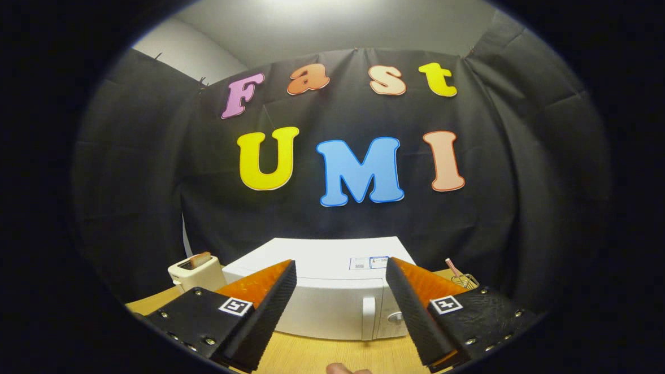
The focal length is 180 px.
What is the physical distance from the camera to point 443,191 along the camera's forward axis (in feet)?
2.16

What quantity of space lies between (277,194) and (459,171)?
2.556 ft

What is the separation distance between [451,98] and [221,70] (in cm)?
232.9

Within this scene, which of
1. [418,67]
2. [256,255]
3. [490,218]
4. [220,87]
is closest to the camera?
[256,255]

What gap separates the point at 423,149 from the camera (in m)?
0.69

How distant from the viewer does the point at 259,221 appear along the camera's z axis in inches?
29.94

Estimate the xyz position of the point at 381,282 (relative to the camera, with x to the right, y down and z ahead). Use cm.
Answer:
(8.1, 18.6, 26.8)

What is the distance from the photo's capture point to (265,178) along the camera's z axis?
0.77m

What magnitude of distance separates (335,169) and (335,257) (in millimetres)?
421

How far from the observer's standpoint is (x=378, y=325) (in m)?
0.25

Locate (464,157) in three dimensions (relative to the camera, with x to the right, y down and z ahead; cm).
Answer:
(56.9, -14.8, 64.6)

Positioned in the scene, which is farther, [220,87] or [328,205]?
[220,87]

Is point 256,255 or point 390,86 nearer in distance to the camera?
point 256,255

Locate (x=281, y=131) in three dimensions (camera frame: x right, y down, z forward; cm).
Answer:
(-23.2, -28.2, 77.5)

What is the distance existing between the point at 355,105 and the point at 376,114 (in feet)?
0.33

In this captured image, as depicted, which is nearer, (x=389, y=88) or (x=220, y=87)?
(x=389, y=88)

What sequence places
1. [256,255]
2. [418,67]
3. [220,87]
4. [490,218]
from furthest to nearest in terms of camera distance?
[220,87] → [418,67] → [490,218] → [256,255]

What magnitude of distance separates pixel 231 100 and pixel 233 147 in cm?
35.4

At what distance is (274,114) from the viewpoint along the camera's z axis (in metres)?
0.79

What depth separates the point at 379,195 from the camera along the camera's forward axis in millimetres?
701

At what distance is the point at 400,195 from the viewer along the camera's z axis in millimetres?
689

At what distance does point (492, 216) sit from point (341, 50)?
125.6cm

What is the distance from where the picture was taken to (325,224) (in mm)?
725
